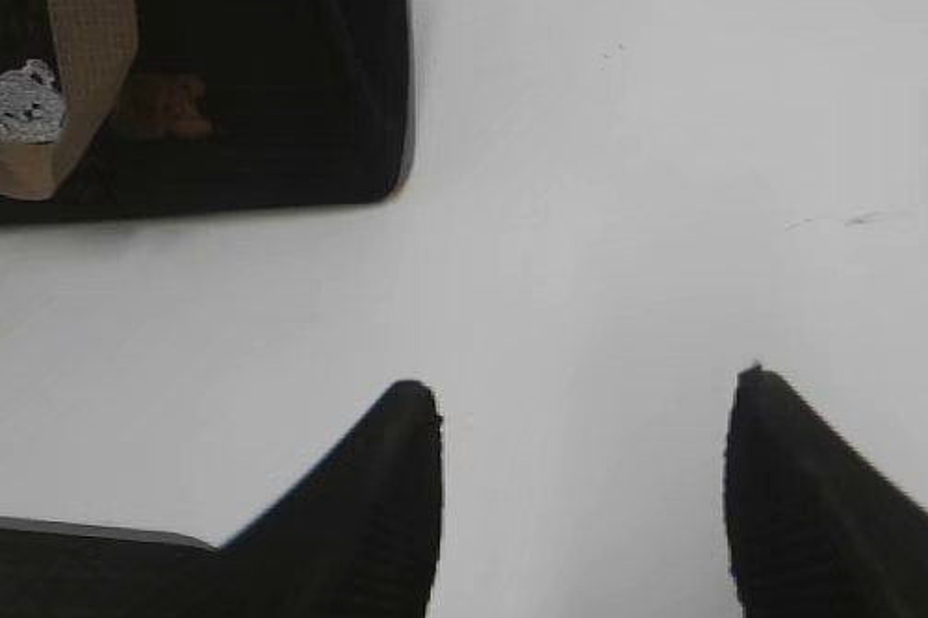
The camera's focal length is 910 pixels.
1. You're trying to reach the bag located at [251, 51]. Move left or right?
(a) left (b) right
a
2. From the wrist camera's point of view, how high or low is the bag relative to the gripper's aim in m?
0.006 metres up
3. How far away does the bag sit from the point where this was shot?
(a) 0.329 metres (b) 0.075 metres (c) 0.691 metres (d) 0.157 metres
a
